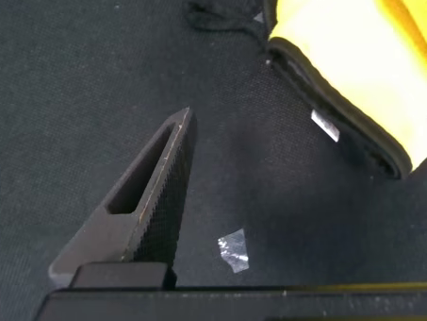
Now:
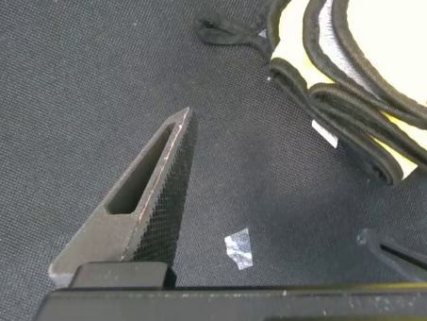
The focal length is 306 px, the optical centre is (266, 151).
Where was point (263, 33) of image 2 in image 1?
[259, 17]
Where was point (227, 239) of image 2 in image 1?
[221, 240]
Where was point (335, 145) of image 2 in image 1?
[336, 140]
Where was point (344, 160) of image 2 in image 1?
[346, 154]
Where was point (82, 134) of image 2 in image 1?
[61, 129]
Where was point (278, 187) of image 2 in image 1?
[276, 185]
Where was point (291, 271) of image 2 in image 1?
[290, 274]
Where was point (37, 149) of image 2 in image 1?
[11, 146]
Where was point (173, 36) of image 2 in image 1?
[161, 20]
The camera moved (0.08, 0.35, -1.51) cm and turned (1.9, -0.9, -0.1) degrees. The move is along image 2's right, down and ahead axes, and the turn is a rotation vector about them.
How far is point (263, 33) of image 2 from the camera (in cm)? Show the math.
Same point in image 1: (259, 17)
Lens distortion: small
Without the rotation = (259, 17) rotated by (-1.9, 0.9, 0.1) degrees = (264, 29)
Shift in y = 29 − 33 = -4 px, too small to triangulate
Depth ≈ 21.1 cm
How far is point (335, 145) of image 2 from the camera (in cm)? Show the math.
Same point in image 1: (336, 140)
Lens distortion: small
Without the rotation = (336, 140) rotated by (-1.9, 0.9, 0.1) degrees = (341, 150)
Shift in x = 341 − 335 = 6 px, too small to triangulate
Depth ≈ 21.5 cm
